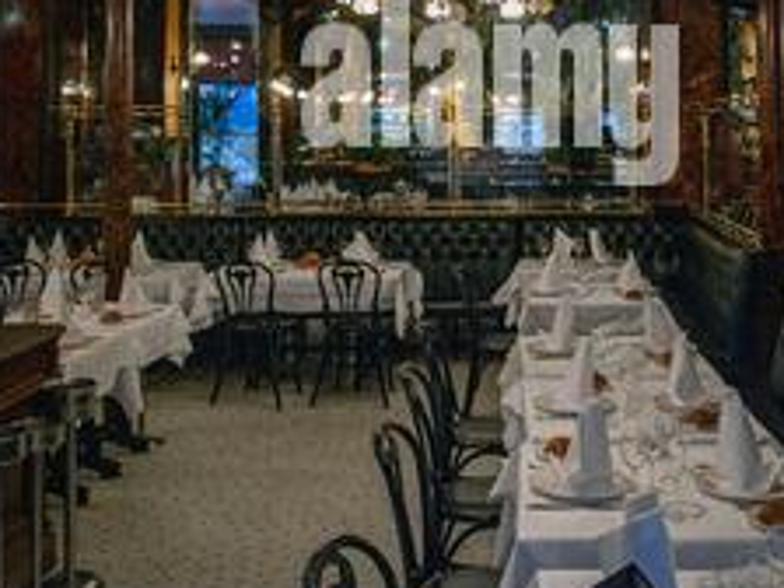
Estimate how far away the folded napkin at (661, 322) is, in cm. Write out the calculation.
Edges: (658, 298), (658, 355)
True size ≈ 25.6 cm
Size in pixels = 355 - 298 = 57 px
Focal length ≈ 1220 px
Distance = focal length · true size / size in pixels = 1220 · 25.6 / 57 = 547.9 cm
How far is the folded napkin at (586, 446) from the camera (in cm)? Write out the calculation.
Edges: (589, 404), (594, 500)
True size ≈ 26.6 cm
Size in pixels = √((594 - 589)² + (500 - 404)²) = 96 px
Distance = focal length · true size / size in pixels = 1220 · 26.6 / 96 = 338.0 cm
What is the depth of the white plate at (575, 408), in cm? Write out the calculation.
Edges: (535, 406), (614, 405)
True size ≈ 28.7 cm
Size in pixels = √((614 - 535)² + (406 - 405)²) = 79 px
Distance = focal length · true size / size in pixels = 1220 · 28.7 / 79 = 443.2 cm
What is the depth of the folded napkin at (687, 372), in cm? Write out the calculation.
Edges: (677, 335), (696, 408)
True size ≈ 26.9 cm
Size in pixels = √((696 - 677)² + (408 - 335)²) = 75 px
Distance = focal length · true size / size in pixels = 1220 · 26.9 / 75 = 437.6 cm
